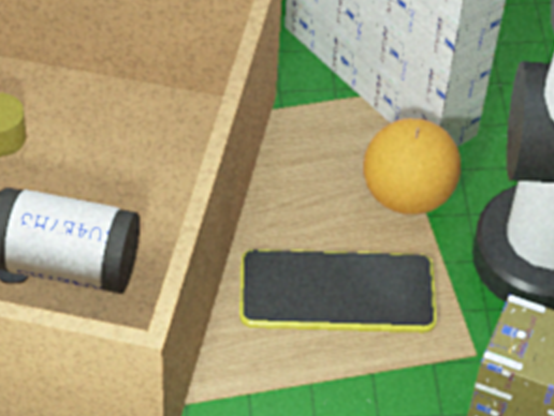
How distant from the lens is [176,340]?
1190mm

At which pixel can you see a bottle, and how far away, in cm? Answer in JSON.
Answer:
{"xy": [49, 237], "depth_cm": 131.1}

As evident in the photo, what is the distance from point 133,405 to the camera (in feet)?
3.91

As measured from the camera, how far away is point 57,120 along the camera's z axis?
1.48 meters

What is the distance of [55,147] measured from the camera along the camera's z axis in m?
1.46

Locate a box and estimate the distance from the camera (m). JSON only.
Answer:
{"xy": [524, 381], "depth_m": 1.199}

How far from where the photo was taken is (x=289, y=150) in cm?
146.7

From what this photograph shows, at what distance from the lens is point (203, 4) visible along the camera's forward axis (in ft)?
4.65

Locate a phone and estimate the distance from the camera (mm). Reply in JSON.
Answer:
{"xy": [337, 291], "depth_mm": 1363}

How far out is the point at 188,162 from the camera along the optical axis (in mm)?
1452

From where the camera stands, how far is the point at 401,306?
4.450 ft
